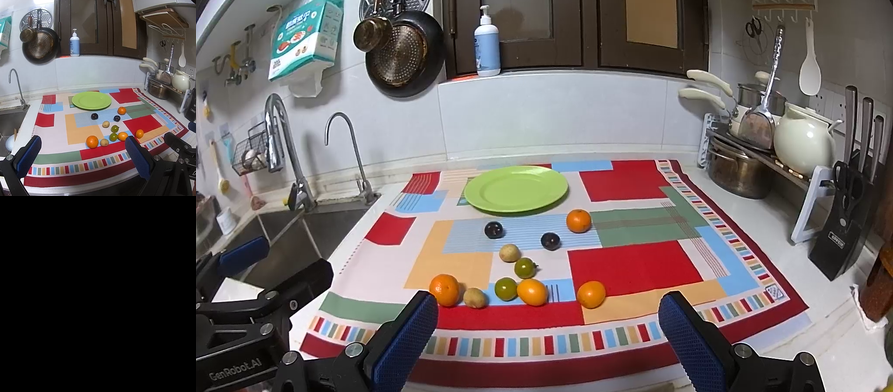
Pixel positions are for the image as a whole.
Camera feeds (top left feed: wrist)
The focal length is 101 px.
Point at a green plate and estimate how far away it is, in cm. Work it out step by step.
Pixel: (91, 100)
Edge pixels: (71, 101), (111, 101)
Span in pixels = 111 - 71 = 40 px
Real span ~ 21.8 cm
Distance from the camera = focal length * real span / span in pixels = 101 * 21.8 / 40 = 55.0 cm
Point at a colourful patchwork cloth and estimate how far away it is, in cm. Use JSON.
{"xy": [81, 130], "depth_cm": 37.4}
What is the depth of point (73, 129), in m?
0.382
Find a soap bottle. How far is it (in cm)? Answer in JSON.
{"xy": [74, 45], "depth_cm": 52.8}
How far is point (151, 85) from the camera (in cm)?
65.4
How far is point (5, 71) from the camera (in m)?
0.488
